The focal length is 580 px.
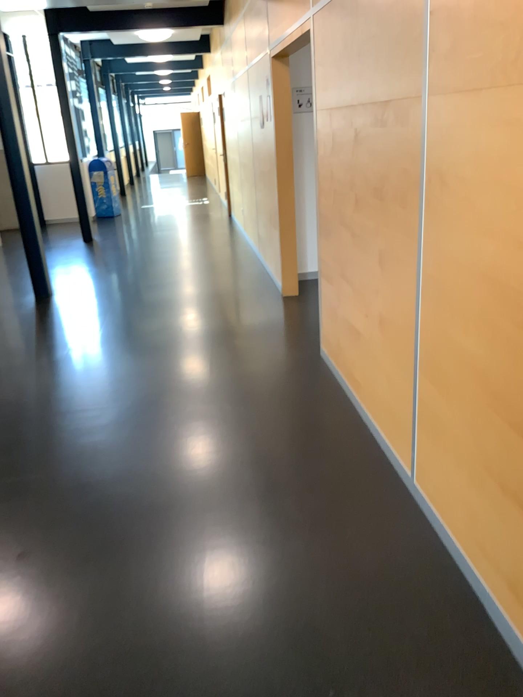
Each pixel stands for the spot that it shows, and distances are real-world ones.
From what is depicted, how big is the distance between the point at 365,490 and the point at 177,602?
0.96 metres

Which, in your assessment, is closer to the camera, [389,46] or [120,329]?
[389,46]

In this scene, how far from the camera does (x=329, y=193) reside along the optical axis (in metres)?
3.10

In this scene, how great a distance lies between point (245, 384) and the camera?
148 inches

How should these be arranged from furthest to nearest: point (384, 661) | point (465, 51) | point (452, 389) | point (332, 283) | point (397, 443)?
1. point (332, 283)
2. point (397, 443)
3. point (452, 389)
4. point (384, 661)
5. point (465, 51)

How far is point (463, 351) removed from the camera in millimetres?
1829

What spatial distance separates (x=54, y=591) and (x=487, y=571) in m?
1.48

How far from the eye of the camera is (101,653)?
1832 mm

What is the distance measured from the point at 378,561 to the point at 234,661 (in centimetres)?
66

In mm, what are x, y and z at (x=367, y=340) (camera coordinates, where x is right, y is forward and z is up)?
(523, 2846, 3)

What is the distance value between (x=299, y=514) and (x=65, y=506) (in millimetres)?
1041

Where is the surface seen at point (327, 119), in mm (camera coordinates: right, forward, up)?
(349, 3064, 1160)

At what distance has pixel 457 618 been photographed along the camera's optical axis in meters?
1.88

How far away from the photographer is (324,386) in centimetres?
365

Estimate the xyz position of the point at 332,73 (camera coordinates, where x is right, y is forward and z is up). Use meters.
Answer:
(0.36, 2.88, 1.32)

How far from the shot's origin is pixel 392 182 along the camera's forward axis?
228 centimetres

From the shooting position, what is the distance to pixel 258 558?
2195mm

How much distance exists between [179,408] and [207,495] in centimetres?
94

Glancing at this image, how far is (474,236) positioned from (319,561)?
1.28 metres

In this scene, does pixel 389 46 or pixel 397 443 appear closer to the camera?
pixel 389 46

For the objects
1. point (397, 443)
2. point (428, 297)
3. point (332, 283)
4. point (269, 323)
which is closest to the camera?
point (428, 297)

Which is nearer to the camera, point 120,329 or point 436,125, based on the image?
point 436,125

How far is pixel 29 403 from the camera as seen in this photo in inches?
145
